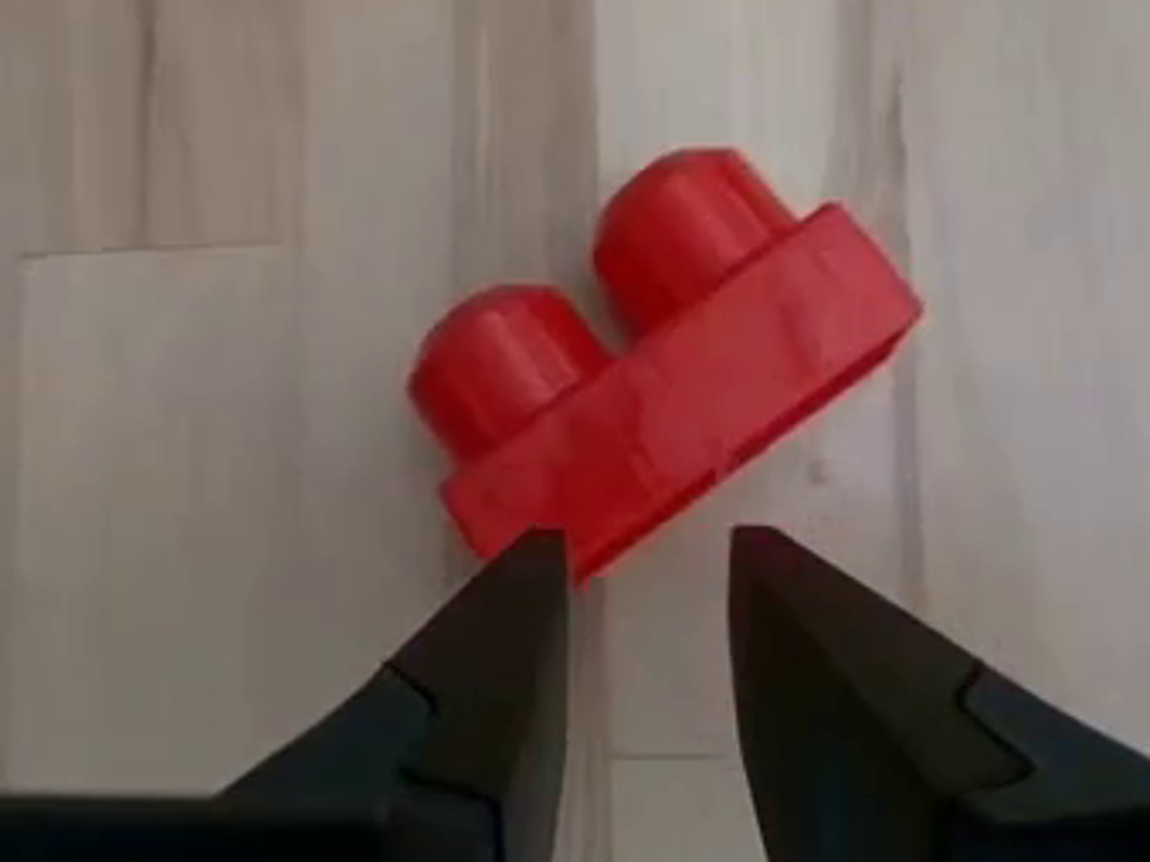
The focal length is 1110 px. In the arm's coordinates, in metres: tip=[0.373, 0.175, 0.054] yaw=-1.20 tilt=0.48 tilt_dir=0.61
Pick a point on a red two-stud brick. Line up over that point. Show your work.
Red two-stud brick: at (666, 351)
Going straight down, the gripper lands at: (660, 551)
Gap right in the picture ≈ 0.001 m
Gap up in the picture ≈ 0.025 m
Picture right, in the arm's axes = (cos(yaw), sin(yaw)) = (cos(-1.20), sin(-1.20)) = (0.362, -0.932)
Picture up, in the arm's axes = (-sin(yaw), cos(yaw)) = (0.932, 0.362)
Move = gap right × picture right + gap up × picture up = 0.001 × (0.362, -0.932) + 0.025 × (0.932, 0.362) = (0.024, 0.008) m
New position = tip + move = (0.373, 0.175) + (0.024, 0.008) = (0.397, 0.183) m
Distance to move = √(0.024² + 0.008²) = 0.025 m
Already lined up (within 0.02 m)? 0.025 ≥ 0.02, so no
